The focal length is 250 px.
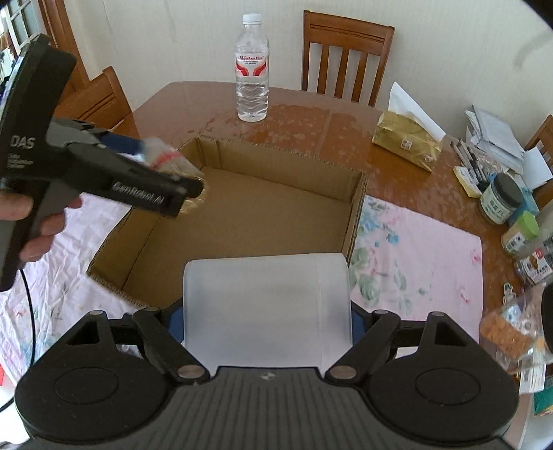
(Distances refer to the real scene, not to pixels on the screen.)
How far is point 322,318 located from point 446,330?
0.186 ft

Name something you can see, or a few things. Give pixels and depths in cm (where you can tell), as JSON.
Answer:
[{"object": "water bottle", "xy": [252, 69]}, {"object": "frosted white plastic container", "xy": [266, 307], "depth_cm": 11.5}, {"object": "tissue pack", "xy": [406, 142], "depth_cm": 39.3}, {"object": "wooden table", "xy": [311, 122], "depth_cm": 48.0}, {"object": "box", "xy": [353, 221], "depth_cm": 27.4}, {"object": "pink floral cloth", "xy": [414, 248], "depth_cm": 32.2}]

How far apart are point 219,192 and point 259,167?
6.7cm

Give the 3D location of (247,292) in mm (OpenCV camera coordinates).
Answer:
(-9, 25, 117)

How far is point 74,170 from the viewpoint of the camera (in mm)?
107

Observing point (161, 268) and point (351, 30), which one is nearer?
point (161, 268)

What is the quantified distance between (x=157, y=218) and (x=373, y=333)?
1.047 feet

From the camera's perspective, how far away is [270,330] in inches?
4.41

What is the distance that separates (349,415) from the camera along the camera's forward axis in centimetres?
4.1

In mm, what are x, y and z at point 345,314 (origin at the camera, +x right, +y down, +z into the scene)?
(36, 35, 113)

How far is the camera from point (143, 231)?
0.31 meters

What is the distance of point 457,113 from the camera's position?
0.89 m

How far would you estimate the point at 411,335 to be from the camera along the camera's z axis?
0.08 m

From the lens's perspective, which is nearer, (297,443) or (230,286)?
(297,443)

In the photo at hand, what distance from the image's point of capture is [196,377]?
0.178 ft

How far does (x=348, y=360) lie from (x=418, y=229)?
0.35m

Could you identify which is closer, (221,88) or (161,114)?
(161,114)

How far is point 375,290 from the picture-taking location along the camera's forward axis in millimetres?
294
